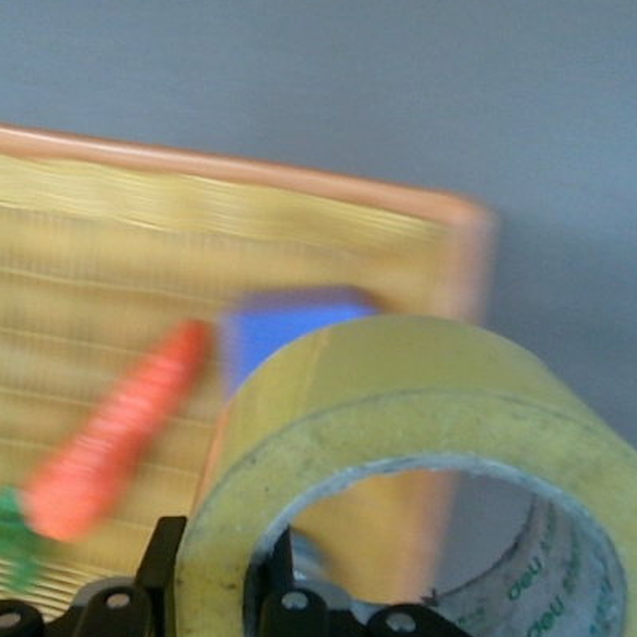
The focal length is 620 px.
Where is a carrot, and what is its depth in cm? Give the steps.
Position in the image: (74, 488)
Endpoints: (34, 530), (209, 345)
Size in pixels = sqrt((209 - 34)^2 + (530 - 345)^2) = 255 px
Actual size: about 13.8 cm
Distance from the camera = focal length * actual size / size in pixels = 620 * 13.8 / 255 = 33.6 cm
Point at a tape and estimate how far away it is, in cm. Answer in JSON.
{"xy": [592, 602], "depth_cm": 14.1}
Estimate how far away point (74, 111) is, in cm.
31.8
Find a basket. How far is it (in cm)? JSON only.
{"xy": [56, 249], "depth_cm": 33.3}
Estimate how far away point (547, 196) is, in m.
0.32
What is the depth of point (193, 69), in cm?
31.0
